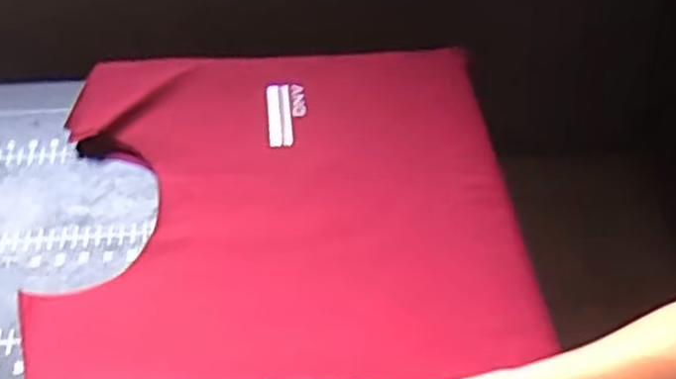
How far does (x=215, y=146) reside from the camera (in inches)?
28.49

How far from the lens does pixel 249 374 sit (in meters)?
0.552

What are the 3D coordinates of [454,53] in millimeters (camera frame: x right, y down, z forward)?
(133, -155, 852)

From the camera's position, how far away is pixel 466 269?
0.634 m

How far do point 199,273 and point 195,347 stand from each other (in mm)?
70

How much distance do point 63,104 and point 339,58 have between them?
0.958 ft

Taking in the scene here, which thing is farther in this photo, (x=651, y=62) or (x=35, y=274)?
(x=651, y=62)

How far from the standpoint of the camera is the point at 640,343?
45.1 cm

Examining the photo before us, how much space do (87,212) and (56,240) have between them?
38mm

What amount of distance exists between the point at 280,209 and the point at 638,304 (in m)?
0.833

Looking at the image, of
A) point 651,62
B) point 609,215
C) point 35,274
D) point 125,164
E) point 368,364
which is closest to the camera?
point 368,364

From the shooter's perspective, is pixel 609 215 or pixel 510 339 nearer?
pixel 510 339

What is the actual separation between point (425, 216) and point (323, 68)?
22.5cm

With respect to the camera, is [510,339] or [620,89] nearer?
[510,339]

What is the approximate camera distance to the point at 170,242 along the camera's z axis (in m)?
0.640

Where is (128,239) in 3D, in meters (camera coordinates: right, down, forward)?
(-0.186, 0.045, 0.661)

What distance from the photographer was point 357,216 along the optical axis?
0.675 metres

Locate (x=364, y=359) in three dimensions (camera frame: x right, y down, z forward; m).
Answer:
(0.020, 0.132, 0.571)

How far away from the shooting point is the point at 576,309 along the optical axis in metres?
1.245

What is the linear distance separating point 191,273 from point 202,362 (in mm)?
86

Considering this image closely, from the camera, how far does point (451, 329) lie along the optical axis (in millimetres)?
593

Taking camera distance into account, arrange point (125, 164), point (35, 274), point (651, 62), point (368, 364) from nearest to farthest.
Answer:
point (368, 364), point (35, 274), point (125, 164), point (651, 62)

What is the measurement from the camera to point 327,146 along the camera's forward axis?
28.52 inches
